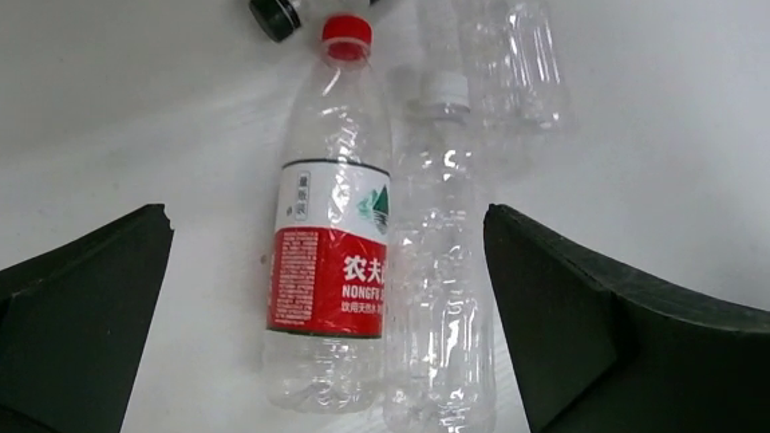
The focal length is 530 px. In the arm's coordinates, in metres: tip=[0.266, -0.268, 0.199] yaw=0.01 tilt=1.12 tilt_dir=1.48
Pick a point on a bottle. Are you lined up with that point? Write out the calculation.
Bottle: at (324, 307)
Spot straight below the gripper: (287, 242)
Offset right in the image: about 0.018 m
Offset up in the image: about -0.033 m
Image right, in the arm's axes = (cos(yaw), sin(yaw)) = (cos(0.01), sin(0.01)) = (1.000, 0.010)
Image up, in the arm's axes = (-sin(yaw), cos(yaw)) = (-0.010, 1.000)
Move = offset right * image right + offset up * image up = 0.018 * (1.000, 0.010) + (-0.033) * (-0.010, 1.000) = (0.018, -0.033) m
Goal = tip + move = (0.266, -0.268) + (0.018, -0.033) = (0.284, -0.301) m
Distance to move = sqrt(0.018^2 + (-0.033)^2) = 0.038 m
Lined up (within 0.02 m)? 0.038 >= 0.02, so no
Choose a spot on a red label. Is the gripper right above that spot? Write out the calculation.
Red label: at (328, 270)
Spot straight below the gripper: (287, 242)
Offset right in the image: about 0.020 m
Offset up in the image: about -0.014 m
Image right, in the arm's axes = (cos(yaw), sin(yaw)) = (cos(0.01), sin(0.01)) = (1.000, 0.010)
Image up, in the arm's axes = (-sin(yaw), cos(yaw)) = (-0.010, 1.000)
Move = offset right * image right + offset up * image up = 0.020 * (1.000, 0.010) + (-0.014) * (-0.010, 1.000) = (0.020, -0.014) m
Goal = tip + move = (0.266, -0.268) + (0.020, -0.014) = (0.286, -0.282) m
Distance to move = sqrt(0.020^2 + (-0.014)^2) = 0.024 m
Lined up (within 0.02 m)? 0.024 >= 0.02, so no
